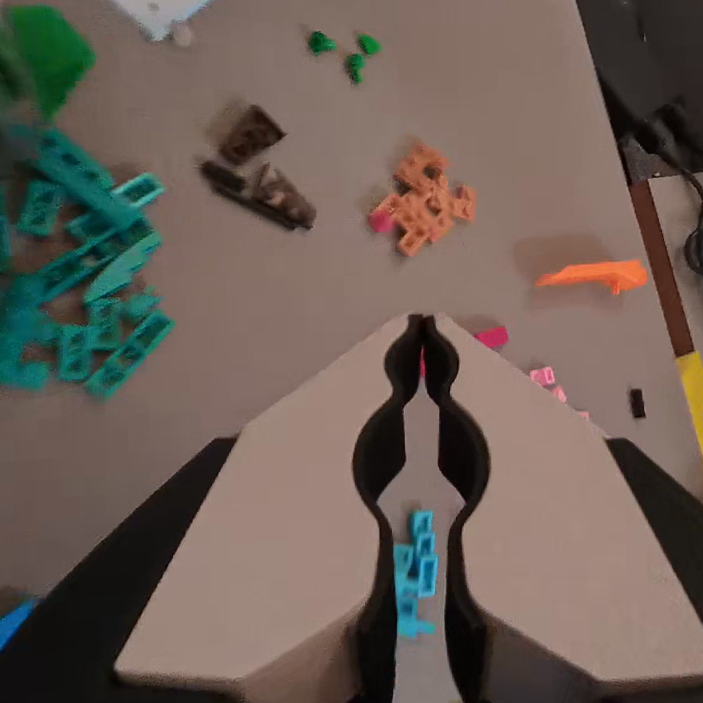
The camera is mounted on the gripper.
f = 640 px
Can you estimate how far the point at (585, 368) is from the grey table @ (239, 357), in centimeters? 17.8
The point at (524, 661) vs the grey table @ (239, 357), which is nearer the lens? point at (524, 661)
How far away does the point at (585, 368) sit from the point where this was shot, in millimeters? 315
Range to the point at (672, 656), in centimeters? 6.1
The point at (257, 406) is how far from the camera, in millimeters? 234
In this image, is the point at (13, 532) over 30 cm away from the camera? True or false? false
